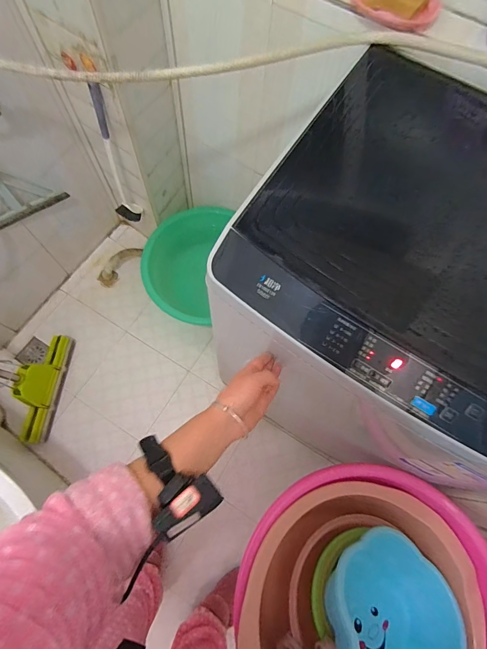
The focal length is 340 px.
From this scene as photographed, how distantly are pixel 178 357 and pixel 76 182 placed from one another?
711 millimetres

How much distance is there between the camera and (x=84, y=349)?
1.296 meters

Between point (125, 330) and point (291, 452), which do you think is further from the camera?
point (125, 330)

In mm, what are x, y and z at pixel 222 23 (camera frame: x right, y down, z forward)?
(-48, -674, 766)

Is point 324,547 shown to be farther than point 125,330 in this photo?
No

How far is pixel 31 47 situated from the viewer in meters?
0.830

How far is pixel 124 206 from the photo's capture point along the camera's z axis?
3.897 ft

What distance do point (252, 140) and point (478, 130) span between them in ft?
1.884

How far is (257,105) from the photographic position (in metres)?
0.899

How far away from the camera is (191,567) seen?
1.067 metres

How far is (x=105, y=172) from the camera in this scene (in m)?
1.260

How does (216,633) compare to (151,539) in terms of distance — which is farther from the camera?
(216,633)

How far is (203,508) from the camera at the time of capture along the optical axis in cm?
35.3

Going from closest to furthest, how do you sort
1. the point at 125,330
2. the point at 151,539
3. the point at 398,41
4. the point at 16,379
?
the point at 151,539 → the point at 398,41 → the point at 16,379 → the point at 125,330

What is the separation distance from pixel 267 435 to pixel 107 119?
1.091 meters

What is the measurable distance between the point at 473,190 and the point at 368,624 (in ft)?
2.802

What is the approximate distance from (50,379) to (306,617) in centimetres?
102.4

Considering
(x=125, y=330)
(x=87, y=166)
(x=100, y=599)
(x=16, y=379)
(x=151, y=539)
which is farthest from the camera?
(x=125, y=330)

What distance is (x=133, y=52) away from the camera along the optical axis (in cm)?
81.3

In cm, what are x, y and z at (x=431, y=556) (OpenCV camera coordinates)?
(36.7, 45.3, 66.7)

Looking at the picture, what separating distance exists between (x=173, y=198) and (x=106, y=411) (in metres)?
0.848

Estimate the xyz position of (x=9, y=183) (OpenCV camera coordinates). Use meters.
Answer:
(-0.657, -0.394, 0.958)

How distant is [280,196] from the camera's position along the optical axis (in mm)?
469
